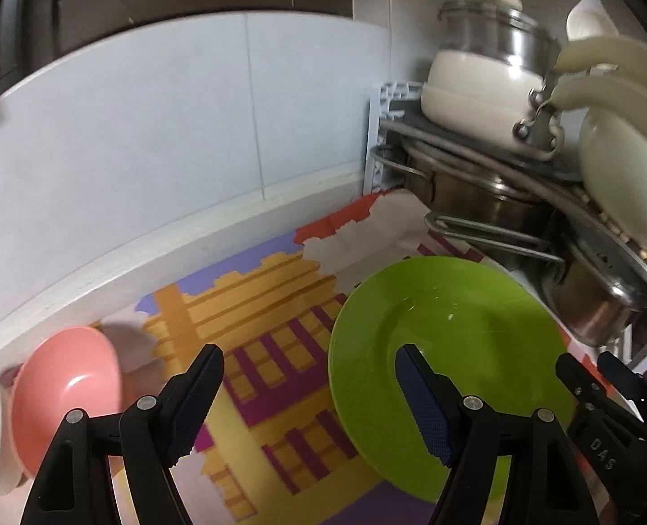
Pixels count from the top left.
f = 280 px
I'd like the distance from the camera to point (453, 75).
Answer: Approximately 19.3 centimeters.
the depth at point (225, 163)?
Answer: Maybe 23.1 centimeters.
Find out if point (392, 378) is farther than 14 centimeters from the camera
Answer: Yes
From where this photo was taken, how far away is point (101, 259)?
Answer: 19.2 centimeters or so.
